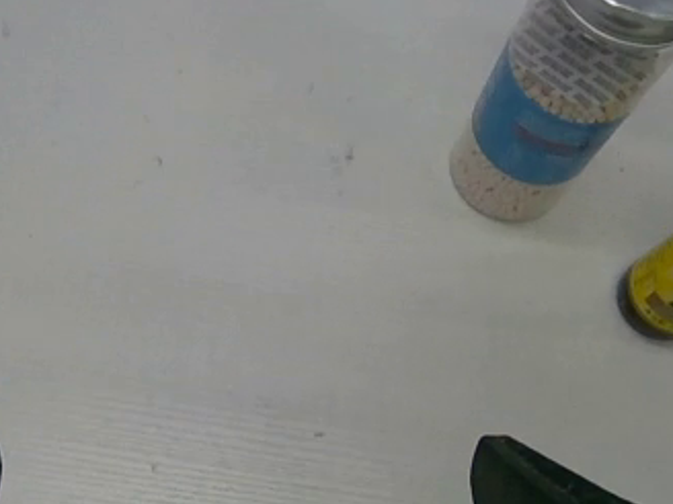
[request] please estimate depth for point (585, 181)
[reply] 42.5 cm
[request] What's the camera depth reading for point (417, 246)?
[reply] 39.7 cm
[request] Tell me the distance between the camera and point (132, 97).
[reply] 41.0 cm
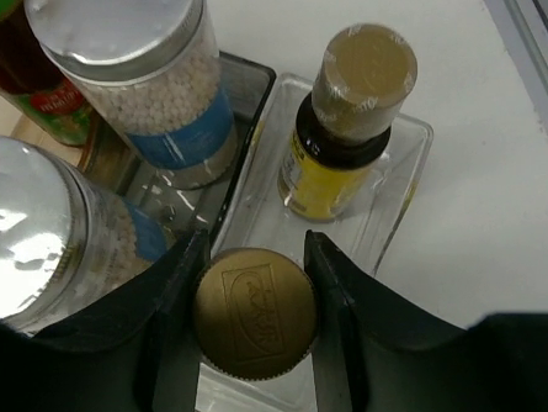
[request] please estimate depth for point (200, 311)
[reply] 10.4 cm
[request] What's the camera depth reading for point (520, 273)?
[reply] 28.0 cm
[request] Tell me the distance between the camera and point (383, 61).
[reply] 13.8 cm
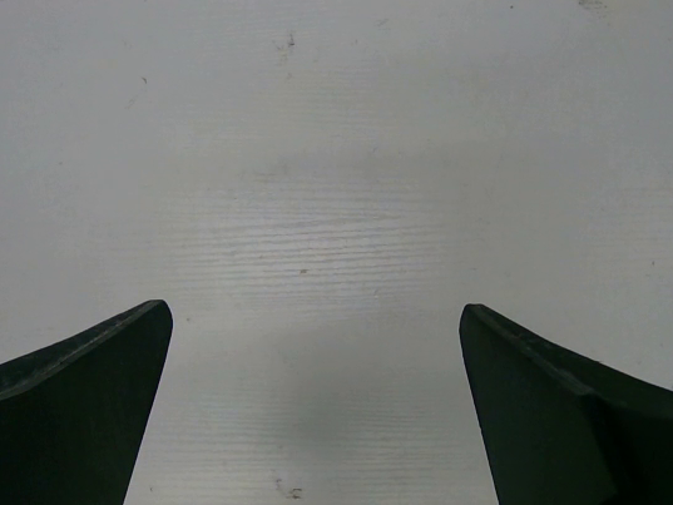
[request] please estimate depth for point (70, 350)
[reply] 10.0 cm
[request] What's the camera depth reading for point (28, 140)?
[reply] 30.1 cm
[request] Tell me the distance between the camera and point (638, 474).
[reply] 6.5 cm
